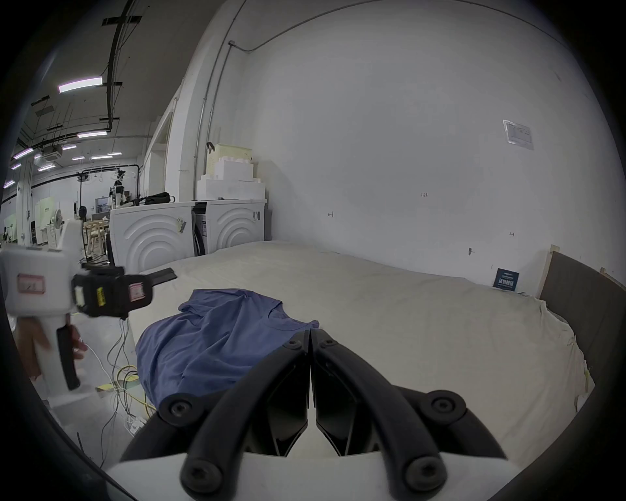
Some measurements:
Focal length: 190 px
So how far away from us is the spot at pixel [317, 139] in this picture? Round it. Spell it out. One hundred twenty-eight centimetres
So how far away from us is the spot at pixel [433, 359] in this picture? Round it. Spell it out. Thirty-five centimetres
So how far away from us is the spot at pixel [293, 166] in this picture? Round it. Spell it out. One hundred forty-six centimetres
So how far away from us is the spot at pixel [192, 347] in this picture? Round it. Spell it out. Thirty-five centimetres
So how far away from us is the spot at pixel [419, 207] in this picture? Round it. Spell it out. Ninety-eight centimetres
